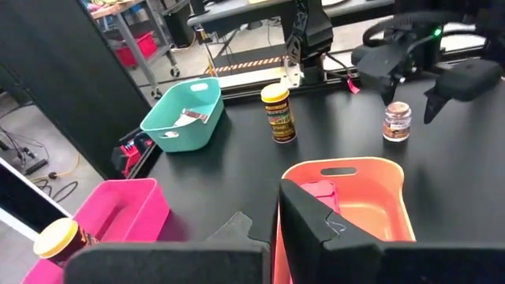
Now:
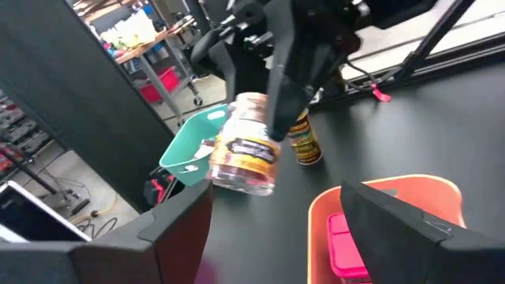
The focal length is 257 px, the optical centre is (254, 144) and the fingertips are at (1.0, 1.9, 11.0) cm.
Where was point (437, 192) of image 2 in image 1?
[385, 172]
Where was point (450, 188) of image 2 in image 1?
[396, 170]
